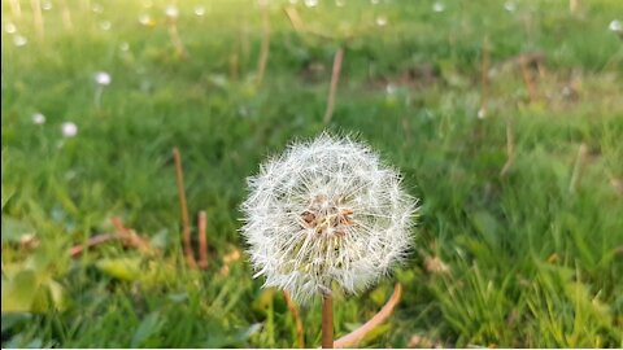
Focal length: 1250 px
Can you estimate how wide the white dandelion seed at column 326, row 218 actually is (centimeters)? 4.5
What width must the gripper clear to close on the dandelion seed head center (centimeters)? 1.3
What's the distance to the dandelion seed head center from the camera position (centimeters)? 31.4
depth of the white dandelion seed at column 326, row 218
(in centimeters) 31.4
